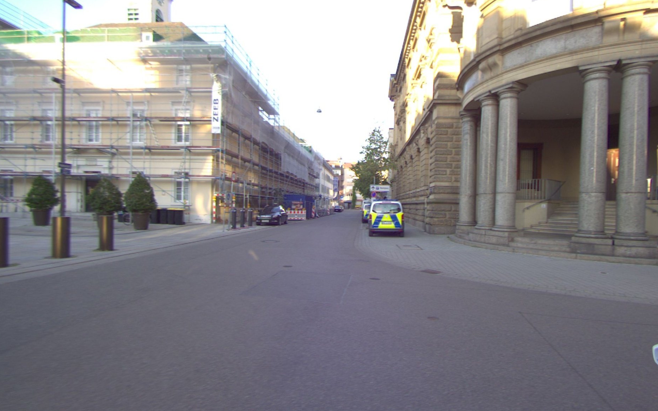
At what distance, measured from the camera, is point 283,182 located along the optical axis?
51926 mm

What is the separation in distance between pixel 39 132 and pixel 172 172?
11.6m

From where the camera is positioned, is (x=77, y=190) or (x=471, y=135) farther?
(x=77, y=190)

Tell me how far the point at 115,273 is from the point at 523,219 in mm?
17245

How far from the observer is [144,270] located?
7.25 metres

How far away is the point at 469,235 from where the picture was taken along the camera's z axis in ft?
47.5

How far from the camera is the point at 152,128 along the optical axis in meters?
26.2

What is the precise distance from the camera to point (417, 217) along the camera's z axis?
24583 mm

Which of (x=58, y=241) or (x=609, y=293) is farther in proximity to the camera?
(x=58, y=241)

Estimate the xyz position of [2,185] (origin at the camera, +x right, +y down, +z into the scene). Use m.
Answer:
(-25.86, -1.49, 27.90)

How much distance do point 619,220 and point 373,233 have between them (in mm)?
10747

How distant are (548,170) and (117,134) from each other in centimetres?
2938

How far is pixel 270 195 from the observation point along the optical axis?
37383mm

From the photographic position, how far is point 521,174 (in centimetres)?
2010

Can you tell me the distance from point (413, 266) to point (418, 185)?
17.0m

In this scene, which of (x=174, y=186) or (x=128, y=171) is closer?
(x=128, y=171)

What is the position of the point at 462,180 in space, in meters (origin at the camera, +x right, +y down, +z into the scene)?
(6.46, -1.14, 16.69)

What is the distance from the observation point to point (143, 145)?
2534 cm

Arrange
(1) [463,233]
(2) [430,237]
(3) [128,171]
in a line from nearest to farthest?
(1) [463,233] < (2) [430,237] < (3) [128,171]

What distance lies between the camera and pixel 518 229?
15307mm

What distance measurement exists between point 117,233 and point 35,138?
18.2 metres

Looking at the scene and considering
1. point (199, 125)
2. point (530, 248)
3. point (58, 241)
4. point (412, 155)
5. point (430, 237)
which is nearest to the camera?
point (58, 241)

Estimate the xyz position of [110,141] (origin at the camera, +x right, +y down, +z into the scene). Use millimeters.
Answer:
(-16477, -4619, 26490)
